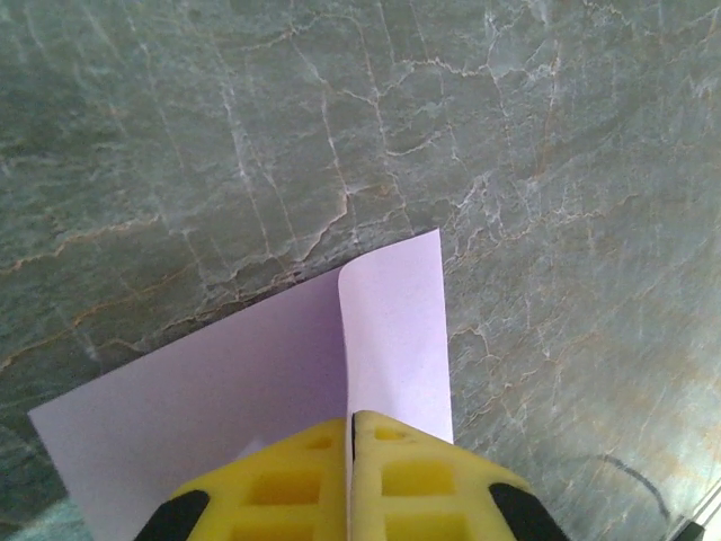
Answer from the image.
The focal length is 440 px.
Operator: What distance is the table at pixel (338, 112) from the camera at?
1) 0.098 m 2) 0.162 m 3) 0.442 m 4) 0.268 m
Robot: 1
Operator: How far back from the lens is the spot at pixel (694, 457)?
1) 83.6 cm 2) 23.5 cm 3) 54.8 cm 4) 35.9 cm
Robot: 4
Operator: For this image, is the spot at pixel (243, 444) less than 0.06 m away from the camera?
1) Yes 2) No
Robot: 2
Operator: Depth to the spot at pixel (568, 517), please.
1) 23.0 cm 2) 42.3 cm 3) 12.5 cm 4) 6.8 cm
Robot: 1
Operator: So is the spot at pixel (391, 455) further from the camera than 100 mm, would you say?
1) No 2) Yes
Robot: 1
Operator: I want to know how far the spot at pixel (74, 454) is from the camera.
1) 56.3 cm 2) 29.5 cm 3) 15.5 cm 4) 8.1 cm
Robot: 4
